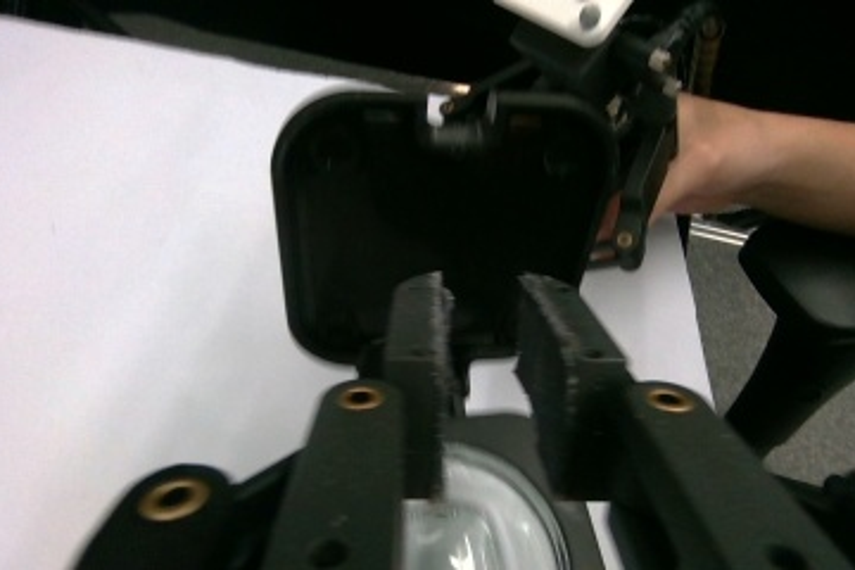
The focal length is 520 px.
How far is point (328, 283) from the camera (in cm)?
12.0
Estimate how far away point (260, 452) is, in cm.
21.2
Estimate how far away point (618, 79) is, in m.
0.198
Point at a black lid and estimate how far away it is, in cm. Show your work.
Pixel: (469, 198)
Edges: (279, 228), (594, 228)
Apparent span = 594 - 279 = 315 px
Real span ~ 7.1 cm
Depth = focal length * real span / apparent span = 520 * 7.1 / 315 = 11.7 cm
